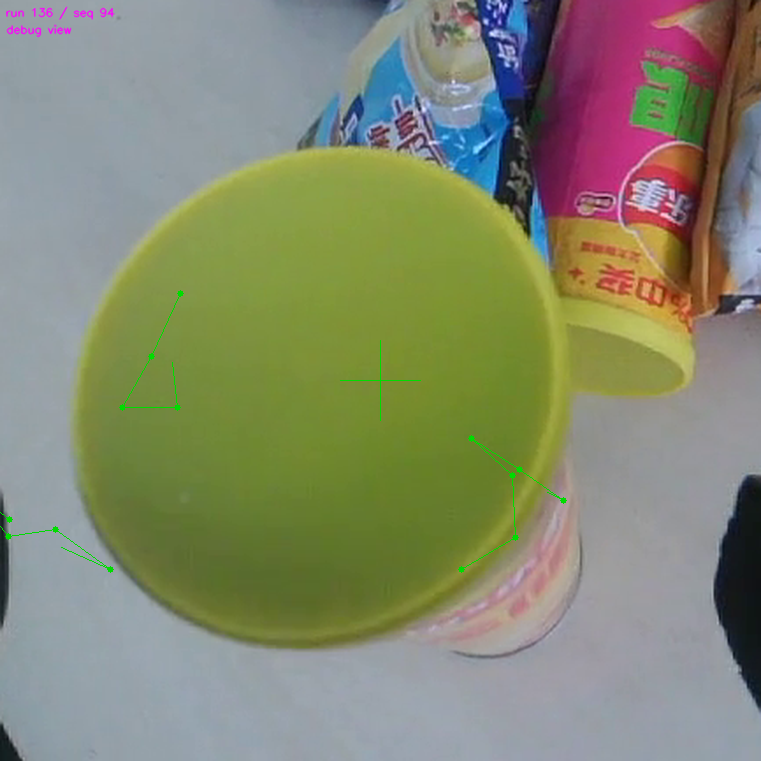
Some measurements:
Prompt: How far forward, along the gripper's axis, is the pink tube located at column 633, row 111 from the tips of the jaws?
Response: 19.2 cm

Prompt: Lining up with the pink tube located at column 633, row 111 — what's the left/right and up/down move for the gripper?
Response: 9.0 cm to the right, 3.0 cm up

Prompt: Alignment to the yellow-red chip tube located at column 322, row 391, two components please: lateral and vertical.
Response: 0.6 cm to the left, 2.1 cm up

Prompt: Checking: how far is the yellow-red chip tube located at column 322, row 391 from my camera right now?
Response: 11.4 cm

